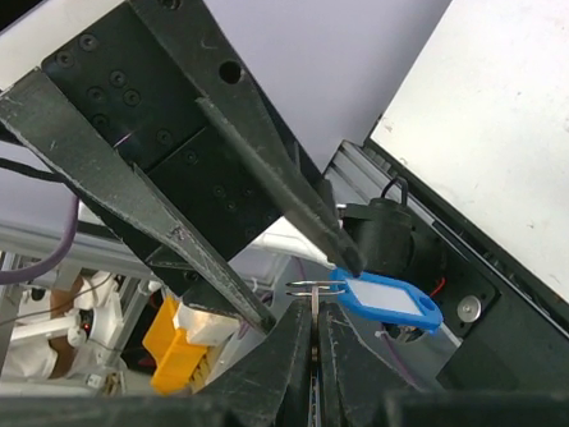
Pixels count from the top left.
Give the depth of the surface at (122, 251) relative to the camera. 0.733 m
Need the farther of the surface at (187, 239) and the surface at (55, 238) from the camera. the surface at (55, 238)
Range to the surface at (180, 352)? 0.969 m
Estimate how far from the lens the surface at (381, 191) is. 0.712 m
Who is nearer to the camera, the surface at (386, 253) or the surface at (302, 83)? the surface at (386, 253)
